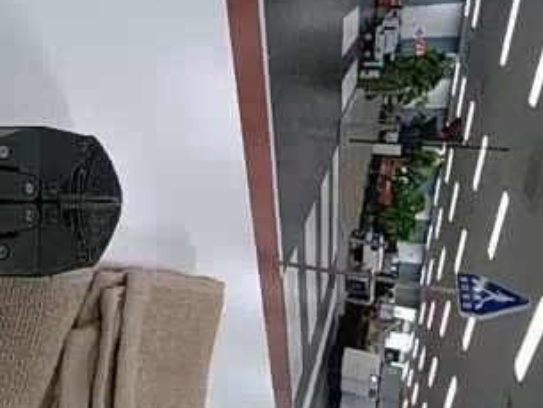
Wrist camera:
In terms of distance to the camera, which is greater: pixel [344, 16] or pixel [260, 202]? Between pixel [344, 16] and pixel [260, 202], the greater distance from the camera belongs to pixel [344, 16].
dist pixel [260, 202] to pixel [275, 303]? The segment joining pixel [260, 202] and pixel [275, 303] has a length of 3.9 feet.
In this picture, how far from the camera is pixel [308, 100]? The depth of pixel [308, 100] is 14.3 feet.
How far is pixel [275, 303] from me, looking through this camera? Seen from the camera, pixel [275, 303] lies at a depth of 12.7 feet.
